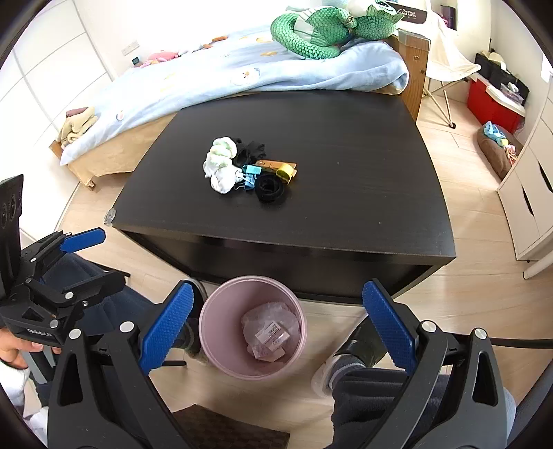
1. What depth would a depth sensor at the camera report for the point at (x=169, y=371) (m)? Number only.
0.505
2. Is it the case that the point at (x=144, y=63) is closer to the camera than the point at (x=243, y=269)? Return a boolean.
false
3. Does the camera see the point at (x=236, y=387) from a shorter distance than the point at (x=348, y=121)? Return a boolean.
false
